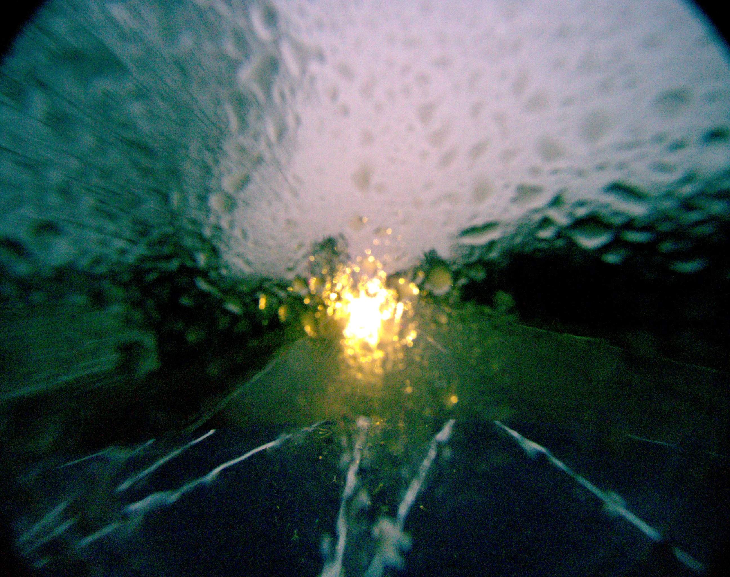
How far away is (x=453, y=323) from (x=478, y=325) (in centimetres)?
126

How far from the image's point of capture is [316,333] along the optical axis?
1001cm

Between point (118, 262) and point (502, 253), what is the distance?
73.5 ft

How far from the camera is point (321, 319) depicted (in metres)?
14.4

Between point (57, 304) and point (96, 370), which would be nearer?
point (96, 370)

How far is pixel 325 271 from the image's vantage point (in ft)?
124

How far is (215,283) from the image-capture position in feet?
26.6

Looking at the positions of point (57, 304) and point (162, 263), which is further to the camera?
point (57, 304)

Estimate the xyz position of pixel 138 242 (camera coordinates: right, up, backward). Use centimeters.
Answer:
(-650, 138, -731)

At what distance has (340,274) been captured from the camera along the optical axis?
1692 inches

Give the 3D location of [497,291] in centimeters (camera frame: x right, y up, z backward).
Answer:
(1035, -4, -2026)

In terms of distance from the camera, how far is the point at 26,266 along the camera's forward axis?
460cm

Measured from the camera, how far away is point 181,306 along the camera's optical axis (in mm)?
7168

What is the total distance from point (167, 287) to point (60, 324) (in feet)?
128

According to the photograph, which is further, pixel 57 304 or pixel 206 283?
pixel 57 304

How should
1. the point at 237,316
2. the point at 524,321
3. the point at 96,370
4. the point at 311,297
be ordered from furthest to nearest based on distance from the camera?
the point at 311,297
the point at 96,370
the point at 524,321
the point at 237,316

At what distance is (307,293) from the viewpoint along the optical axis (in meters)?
19.6

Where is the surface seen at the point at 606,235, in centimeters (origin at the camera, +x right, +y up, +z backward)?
(1142, 265, -1221)

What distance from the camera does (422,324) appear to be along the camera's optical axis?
1137 cm

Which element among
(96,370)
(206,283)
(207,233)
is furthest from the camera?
(96,370)

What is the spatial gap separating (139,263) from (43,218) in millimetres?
1802

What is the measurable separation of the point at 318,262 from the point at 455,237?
2222 centimetres

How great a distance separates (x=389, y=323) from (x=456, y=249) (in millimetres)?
33180
